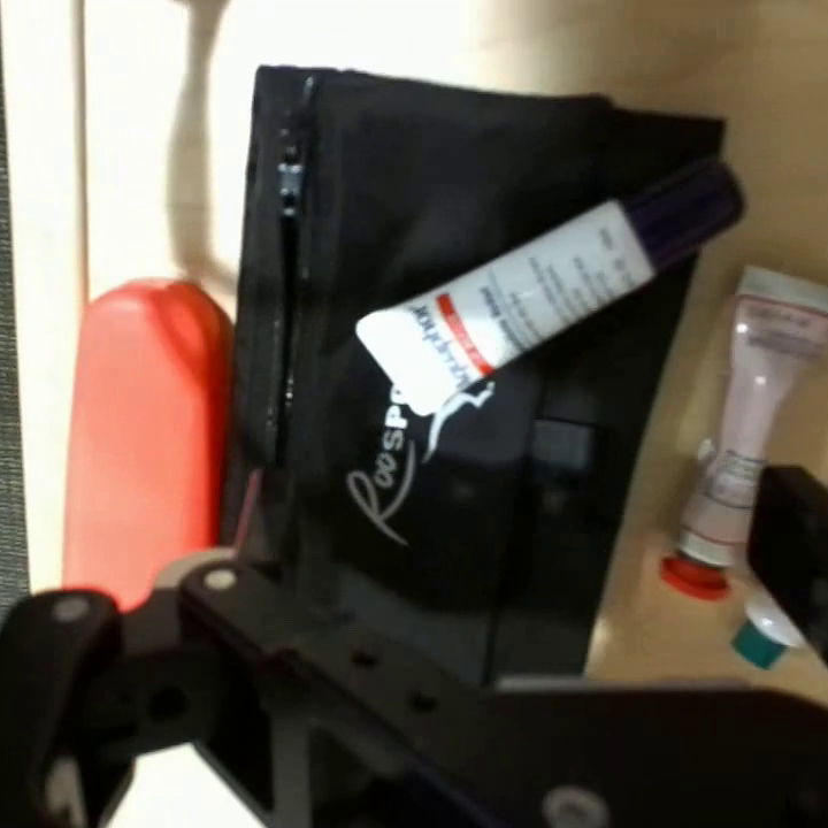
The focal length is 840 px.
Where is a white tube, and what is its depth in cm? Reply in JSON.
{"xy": [505, 298], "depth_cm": 18.0}
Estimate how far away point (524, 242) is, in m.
0.184
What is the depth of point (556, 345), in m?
0.200
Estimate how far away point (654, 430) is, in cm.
21.3
